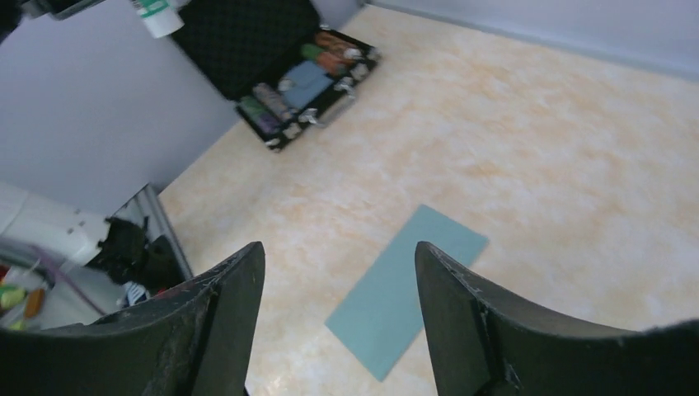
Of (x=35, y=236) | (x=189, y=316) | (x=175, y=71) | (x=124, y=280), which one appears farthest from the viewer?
(x=175, y=71)

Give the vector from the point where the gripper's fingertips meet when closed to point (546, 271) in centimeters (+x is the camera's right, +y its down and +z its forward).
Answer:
(23.3, 6.1, 26.2)

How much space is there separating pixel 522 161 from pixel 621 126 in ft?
0.423

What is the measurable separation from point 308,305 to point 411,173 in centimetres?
25.5

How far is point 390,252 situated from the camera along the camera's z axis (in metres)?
0.505

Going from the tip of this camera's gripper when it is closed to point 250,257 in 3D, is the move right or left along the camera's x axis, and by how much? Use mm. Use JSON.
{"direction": "left", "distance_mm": 31}

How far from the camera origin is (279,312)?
52.8 centimetres

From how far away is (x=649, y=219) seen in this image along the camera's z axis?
0.396 m

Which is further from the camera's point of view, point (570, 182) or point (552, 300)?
point (570, 182)

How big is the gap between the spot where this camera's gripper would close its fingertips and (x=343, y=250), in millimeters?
396

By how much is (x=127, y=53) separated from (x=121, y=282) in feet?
1.498

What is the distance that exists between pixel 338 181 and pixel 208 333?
21.21 inches

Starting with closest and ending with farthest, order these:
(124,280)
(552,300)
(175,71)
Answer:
(552,300) → (124,280) → (175,71)

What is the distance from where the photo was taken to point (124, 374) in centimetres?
5.5

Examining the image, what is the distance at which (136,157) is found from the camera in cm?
82.6

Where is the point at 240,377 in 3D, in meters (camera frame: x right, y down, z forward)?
(-0.035, 0.057, 0.114)

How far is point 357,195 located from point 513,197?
0.772ft

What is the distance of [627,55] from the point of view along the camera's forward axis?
52.3 cm

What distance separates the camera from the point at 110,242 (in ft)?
1.800

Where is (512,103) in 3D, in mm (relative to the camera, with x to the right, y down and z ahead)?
(256, -153, 559)

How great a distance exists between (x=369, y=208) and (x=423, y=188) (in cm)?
8.8

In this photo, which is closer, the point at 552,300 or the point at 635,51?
the point at 552,300

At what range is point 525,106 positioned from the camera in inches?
21.43

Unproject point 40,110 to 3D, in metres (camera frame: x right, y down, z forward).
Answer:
(-0.596, -0.173, 0.680)

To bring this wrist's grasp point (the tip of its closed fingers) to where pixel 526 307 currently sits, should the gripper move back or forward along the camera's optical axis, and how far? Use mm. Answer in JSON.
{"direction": "back", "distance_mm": 67}

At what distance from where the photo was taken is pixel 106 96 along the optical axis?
0.729 metres

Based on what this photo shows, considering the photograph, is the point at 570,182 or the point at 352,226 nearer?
the point at 570,182
